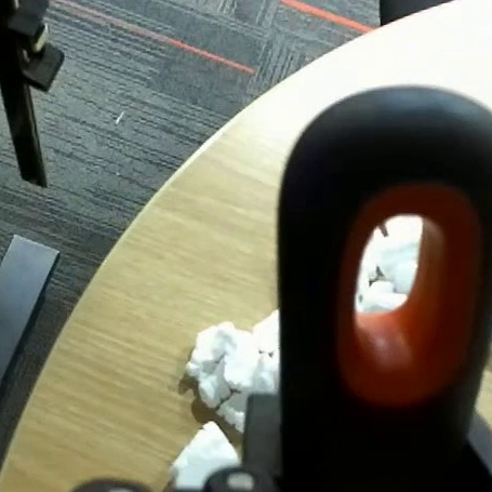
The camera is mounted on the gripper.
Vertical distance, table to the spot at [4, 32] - 2.8 inches
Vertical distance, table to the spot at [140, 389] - 0.0 inches
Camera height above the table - 15.1 inches
